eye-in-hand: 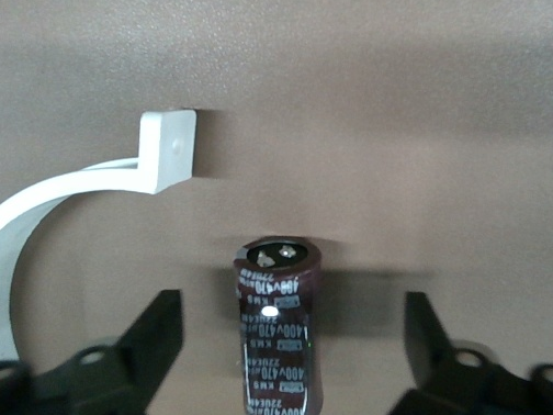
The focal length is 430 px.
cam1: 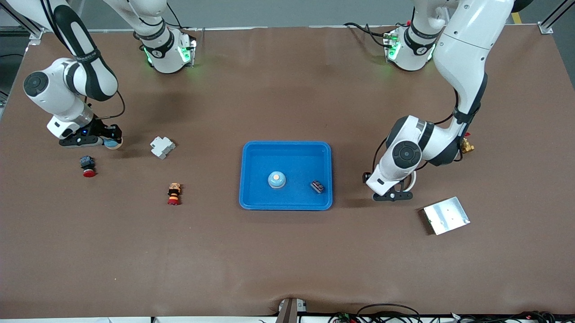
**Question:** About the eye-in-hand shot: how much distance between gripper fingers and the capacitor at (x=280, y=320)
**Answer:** 1.3 in.

